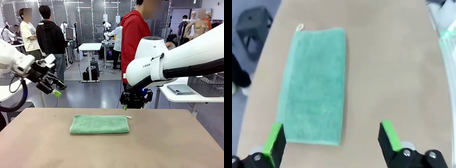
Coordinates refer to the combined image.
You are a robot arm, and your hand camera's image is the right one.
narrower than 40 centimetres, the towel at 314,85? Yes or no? Yes
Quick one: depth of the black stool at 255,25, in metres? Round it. Approximately 1.22 metres
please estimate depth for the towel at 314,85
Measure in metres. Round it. Approximately 0.47 metres
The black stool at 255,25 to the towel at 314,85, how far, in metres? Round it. Approximately 1.04 metres
